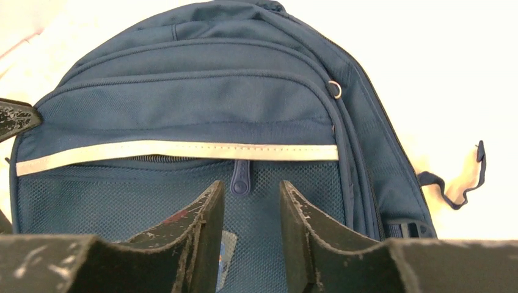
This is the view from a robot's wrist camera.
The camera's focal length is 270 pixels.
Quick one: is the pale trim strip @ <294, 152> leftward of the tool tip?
Nope
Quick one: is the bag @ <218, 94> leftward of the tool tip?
Yep
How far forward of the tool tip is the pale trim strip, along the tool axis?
2.4 cm
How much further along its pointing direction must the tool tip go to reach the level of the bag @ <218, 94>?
5.4 cm
